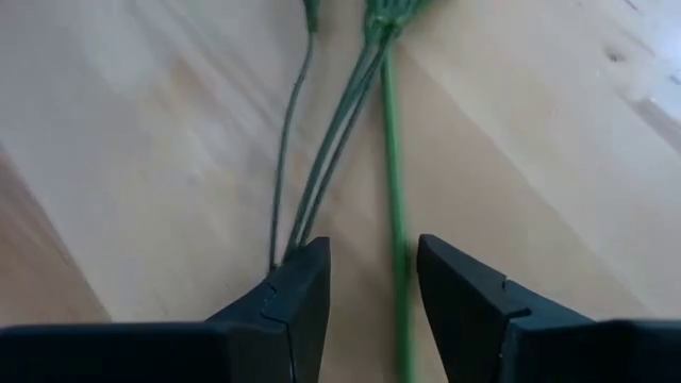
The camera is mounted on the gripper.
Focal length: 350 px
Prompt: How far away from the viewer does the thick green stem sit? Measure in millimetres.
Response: 105 mm.

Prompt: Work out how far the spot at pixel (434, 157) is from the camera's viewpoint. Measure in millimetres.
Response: 106 mm.

